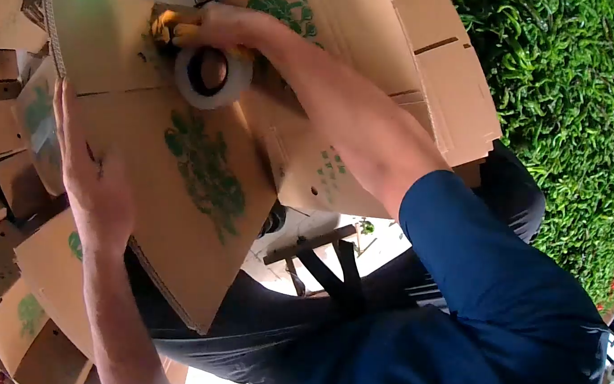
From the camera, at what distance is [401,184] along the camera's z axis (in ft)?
0.87

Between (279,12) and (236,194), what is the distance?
0.30m

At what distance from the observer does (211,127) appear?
0.42 meters

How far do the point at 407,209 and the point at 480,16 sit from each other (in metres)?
0.66

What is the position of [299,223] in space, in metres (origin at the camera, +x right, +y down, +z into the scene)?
(-0.019, 0.088, 0.762)

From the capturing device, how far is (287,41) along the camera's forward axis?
0.27m

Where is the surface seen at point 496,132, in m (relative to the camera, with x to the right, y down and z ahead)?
(0.344, -0.102, 0.405)

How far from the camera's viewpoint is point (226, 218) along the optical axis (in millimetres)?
398

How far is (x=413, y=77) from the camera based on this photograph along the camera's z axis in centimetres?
27.8

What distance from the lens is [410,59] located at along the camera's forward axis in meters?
0.27

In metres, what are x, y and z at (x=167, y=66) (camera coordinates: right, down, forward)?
(-0.206, -0.182, 0.338)

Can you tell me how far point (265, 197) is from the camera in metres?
0.57

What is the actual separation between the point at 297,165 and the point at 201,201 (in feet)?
0.72

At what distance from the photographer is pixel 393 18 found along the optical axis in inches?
9.92

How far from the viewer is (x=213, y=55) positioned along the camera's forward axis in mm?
376
